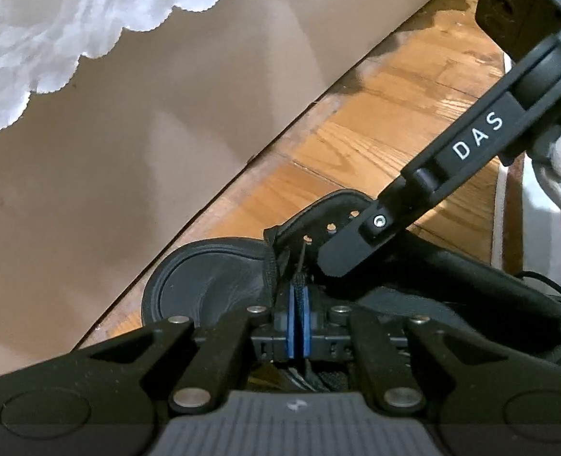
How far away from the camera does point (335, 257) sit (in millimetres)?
155

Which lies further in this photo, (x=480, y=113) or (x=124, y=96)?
(x=124, y=96)

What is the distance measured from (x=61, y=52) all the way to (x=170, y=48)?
94mm

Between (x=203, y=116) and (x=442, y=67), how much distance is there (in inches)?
12.89

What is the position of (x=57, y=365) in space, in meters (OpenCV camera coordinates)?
(-0.049, 0.031, 0.063)

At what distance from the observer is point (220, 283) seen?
20.5cm

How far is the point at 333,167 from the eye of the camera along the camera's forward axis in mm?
340

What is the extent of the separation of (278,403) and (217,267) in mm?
156

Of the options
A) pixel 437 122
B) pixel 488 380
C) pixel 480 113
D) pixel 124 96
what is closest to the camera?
pixel 488 380

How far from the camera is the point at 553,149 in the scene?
4.83 inches

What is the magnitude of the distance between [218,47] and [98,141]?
0.12 m

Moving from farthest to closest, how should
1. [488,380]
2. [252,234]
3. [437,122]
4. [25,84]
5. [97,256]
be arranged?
[437,122] → [252,234] → [97,256] → [25,84] → [488,380]

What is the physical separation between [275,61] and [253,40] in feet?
0.13

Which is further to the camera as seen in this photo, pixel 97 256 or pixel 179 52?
pixel 97 256

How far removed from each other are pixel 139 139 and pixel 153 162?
0.083 feet

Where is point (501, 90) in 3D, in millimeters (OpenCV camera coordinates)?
(76, -47, 100)

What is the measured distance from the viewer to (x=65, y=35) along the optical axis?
0.15 m

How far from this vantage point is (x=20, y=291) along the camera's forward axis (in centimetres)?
21.3

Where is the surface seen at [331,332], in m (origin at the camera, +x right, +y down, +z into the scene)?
(0.016, 0.032, 0.106)

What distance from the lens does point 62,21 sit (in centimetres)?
14.4

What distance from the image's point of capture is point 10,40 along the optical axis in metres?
0.12

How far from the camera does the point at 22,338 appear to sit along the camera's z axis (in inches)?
8.88

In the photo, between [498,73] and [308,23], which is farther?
[498,73]
